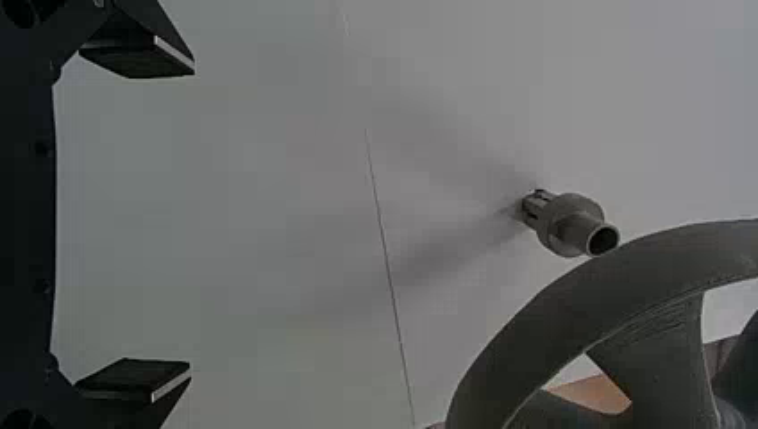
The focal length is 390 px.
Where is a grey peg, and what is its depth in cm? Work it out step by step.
Pixel: (572, 224)
Edge pixels: (570, 193), (570, 256)
Size in pixels = 256 - 193 = 63 px
True size ~ 6.6 cm
Distance = focal length * true size / size in pixels = 390 * 6.6 / 63 = 40.9 cm
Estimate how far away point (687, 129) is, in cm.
49.3
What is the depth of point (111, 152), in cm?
38.3
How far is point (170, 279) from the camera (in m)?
0.422
